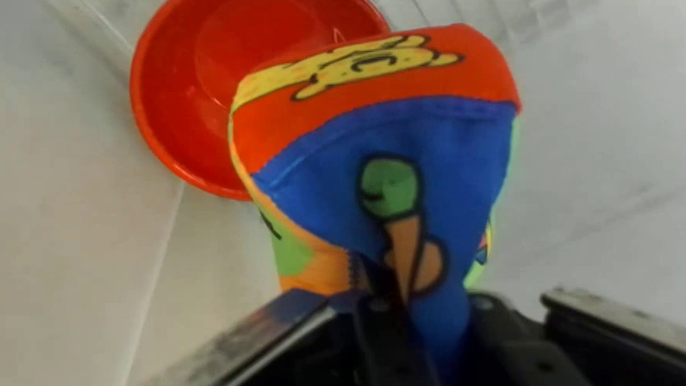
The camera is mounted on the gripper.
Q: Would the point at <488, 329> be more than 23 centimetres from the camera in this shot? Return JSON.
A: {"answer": false}
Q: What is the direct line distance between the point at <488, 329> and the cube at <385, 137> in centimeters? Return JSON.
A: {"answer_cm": 4.7}
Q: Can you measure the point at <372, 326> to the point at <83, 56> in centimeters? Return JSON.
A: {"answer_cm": 29.1}
